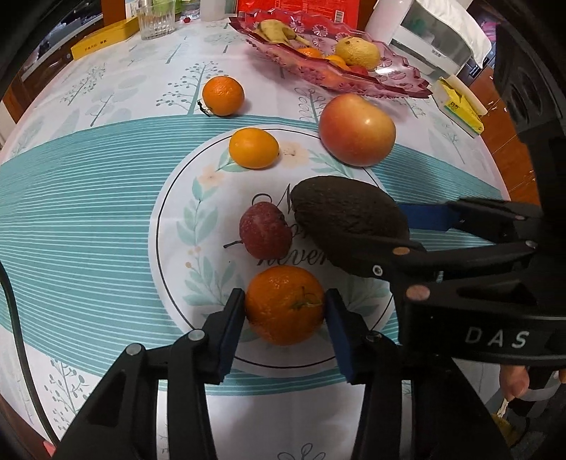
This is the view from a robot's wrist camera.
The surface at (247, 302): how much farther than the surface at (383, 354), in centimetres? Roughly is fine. 4 centimetres
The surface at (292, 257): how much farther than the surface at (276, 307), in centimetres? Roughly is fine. 5 centimetres
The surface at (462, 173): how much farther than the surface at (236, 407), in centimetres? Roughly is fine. 14 centimetres
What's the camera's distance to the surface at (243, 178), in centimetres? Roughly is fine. 16 centimetres
